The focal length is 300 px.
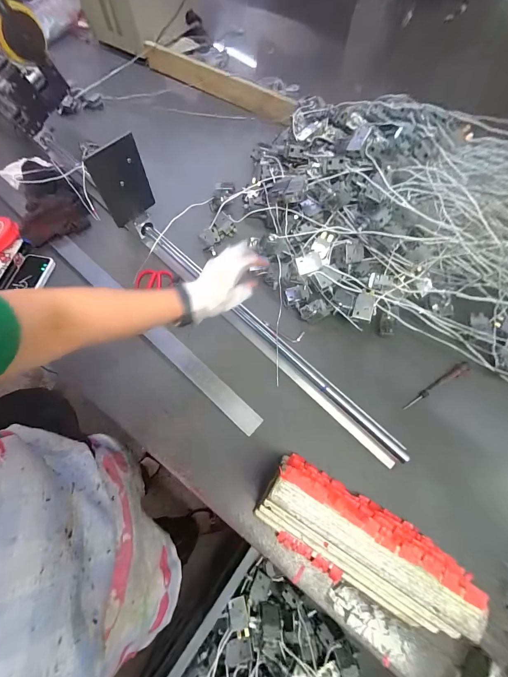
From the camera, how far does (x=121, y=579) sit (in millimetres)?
354

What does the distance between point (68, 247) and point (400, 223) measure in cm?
67.1

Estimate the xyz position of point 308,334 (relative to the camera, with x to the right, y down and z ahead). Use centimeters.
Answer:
(10.2, -0.6, 57.9)

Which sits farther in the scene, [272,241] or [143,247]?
[143,247]

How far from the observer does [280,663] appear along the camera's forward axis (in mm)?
461

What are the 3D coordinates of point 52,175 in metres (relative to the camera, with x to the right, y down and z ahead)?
(-0.461, -0.370, 0.651)

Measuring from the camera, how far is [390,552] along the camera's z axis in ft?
1.098

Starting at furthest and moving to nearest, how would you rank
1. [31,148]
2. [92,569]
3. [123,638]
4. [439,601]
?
1. [31,148]
2. [123,638]
3. [439,601]
4. [92,569]

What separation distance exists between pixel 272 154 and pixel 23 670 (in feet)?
2.658

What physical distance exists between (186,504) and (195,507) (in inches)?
1.57

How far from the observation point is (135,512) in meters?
0.424

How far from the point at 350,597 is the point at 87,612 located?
1.103 ft

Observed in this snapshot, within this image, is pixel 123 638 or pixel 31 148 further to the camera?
pixel 31 148

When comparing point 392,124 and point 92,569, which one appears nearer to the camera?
point 92,569

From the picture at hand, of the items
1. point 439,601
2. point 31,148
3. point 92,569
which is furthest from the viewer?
point 31,148

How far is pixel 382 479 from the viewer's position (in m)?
0.470

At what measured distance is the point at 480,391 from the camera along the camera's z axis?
1.782ft

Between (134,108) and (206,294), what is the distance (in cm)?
78.3

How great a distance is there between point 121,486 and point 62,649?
0.213 meters

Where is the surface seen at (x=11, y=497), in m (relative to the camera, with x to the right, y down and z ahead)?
(-0.171, 0.113, 0.195)

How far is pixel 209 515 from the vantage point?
3.335ft

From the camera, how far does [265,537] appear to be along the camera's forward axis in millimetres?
423

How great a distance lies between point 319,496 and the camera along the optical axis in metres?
0.354
